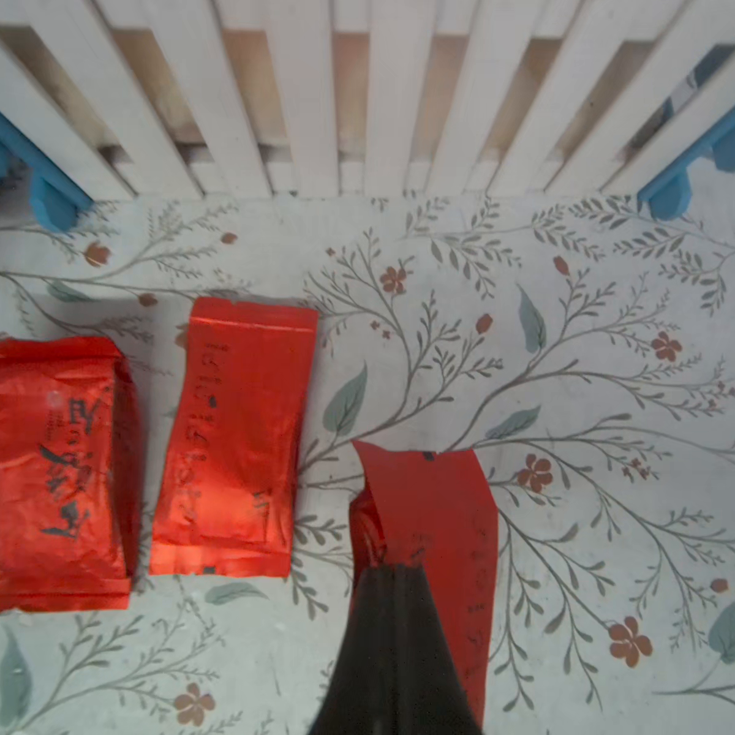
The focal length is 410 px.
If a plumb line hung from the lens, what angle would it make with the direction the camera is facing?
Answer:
10 degrees
